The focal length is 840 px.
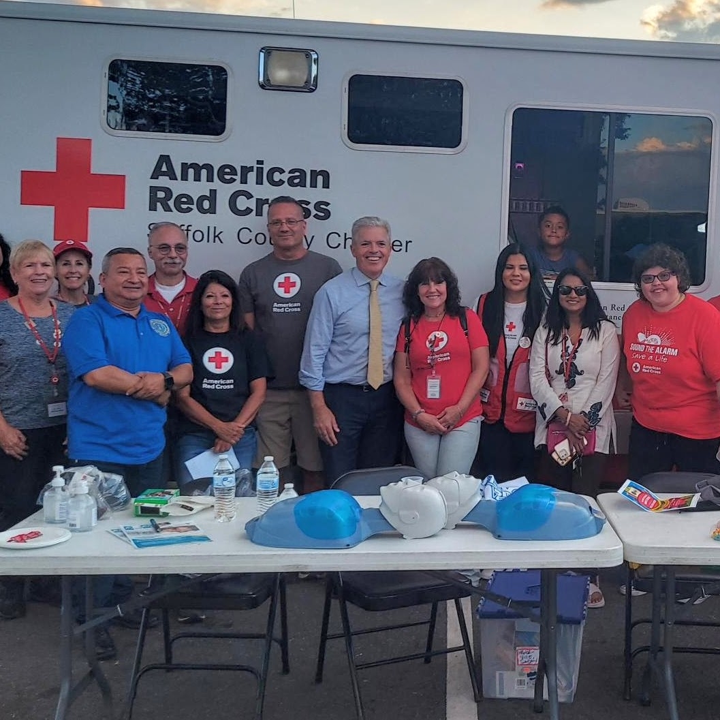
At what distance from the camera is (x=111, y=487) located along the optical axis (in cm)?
291

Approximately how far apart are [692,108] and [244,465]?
2875mm

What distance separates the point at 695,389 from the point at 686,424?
0.50 feet

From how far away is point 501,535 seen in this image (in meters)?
2.53

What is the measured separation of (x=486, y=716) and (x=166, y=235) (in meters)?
2.49

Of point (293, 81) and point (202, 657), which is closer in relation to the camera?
point (202, 657)

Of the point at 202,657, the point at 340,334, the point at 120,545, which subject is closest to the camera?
the point at 120,545

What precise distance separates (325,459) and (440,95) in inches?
74.8

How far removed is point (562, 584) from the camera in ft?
10.3

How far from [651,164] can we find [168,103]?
2443 mm

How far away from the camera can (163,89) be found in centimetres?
410

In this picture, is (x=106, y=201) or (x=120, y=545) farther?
(x=106, y=201)

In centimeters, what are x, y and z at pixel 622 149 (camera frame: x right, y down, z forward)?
(133, -106, 424)

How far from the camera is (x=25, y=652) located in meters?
3.47

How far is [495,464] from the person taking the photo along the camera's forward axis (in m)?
4.17

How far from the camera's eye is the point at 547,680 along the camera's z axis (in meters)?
2.68

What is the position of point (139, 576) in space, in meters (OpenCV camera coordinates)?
(-1.12, 1.10, 4.25)

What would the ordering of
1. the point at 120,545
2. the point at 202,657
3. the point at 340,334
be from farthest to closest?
the point at 340,334 → the point at 202,657 → the point at 120,545

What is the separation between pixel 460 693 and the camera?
3.14 m

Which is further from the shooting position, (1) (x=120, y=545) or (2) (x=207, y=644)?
(2) (x=207, y=644)

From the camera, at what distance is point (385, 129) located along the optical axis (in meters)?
4.18

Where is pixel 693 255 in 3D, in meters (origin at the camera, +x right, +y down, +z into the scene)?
(1.72, -0.54, 4.32)

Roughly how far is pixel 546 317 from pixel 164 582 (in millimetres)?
2106
